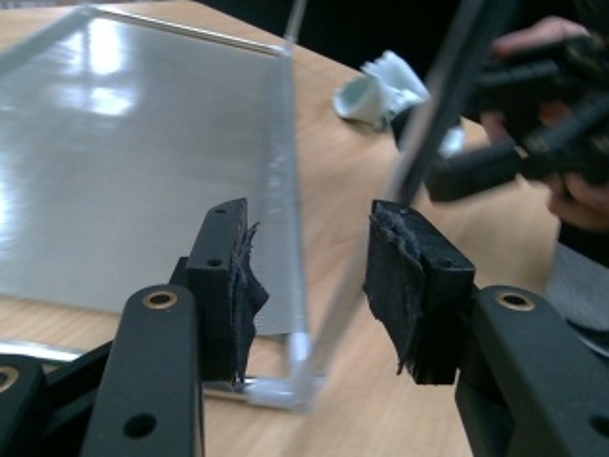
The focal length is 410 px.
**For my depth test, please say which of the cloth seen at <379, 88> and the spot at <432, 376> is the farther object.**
cloth seen at <379, 88>

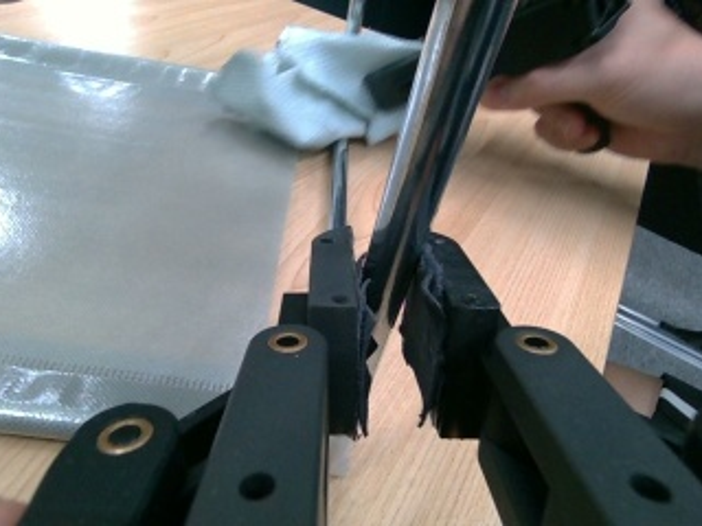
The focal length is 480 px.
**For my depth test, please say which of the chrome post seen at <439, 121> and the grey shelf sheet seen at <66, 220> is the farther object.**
grey shelf sheet

